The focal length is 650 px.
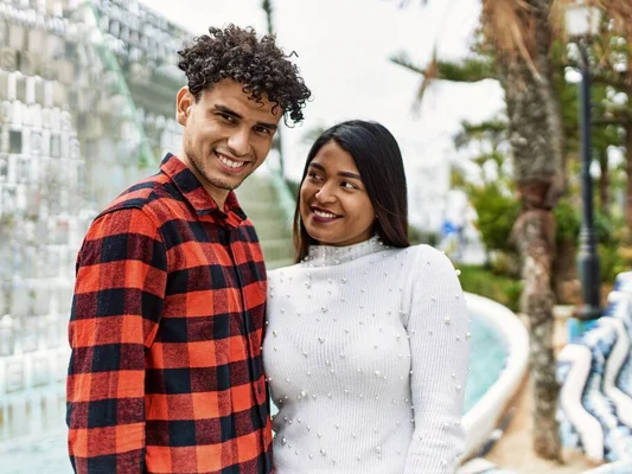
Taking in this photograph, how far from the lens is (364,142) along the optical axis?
171 centimetres

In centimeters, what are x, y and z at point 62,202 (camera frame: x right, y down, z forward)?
(-121, -17, 311)

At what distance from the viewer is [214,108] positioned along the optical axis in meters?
1.50

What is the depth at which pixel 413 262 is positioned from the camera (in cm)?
169

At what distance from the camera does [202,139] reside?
1.51 metres

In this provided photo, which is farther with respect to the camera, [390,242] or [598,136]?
[598,136]

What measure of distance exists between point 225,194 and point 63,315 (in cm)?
175

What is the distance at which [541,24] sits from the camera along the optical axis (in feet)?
12.6

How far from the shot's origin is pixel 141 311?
4.13 ft

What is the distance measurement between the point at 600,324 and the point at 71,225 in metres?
3.43

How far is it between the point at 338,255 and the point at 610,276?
938 centimetres

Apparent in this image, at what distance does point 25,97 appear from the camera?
2878 millimetres

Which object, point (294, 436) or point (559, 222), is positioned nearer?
point (294, 436)

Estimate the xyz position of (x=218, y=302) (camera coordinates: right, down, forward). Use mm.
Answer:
(-213, 144, 1425)

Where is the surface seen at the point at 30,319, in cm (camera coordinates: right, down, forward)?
(-125, 36, 285)

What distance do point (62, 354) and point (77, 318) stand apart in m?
1.91

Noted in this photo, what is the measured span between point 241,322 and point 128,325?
0.34 metres

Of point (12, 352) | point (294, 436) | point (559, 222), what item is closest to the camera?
point (294, 436)

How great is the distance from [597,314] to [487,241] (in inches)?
167

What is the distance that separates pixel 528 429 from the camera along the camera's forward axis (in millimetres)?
4661

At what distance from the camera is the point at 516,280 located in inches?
460

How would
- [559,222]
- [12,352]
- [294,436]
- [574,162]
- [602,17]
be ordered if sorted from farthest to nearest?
[574,162] > [559,222] > [602,17] > [12,352] > [294,436]

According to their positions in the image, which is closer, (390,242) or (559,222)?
(390,242)
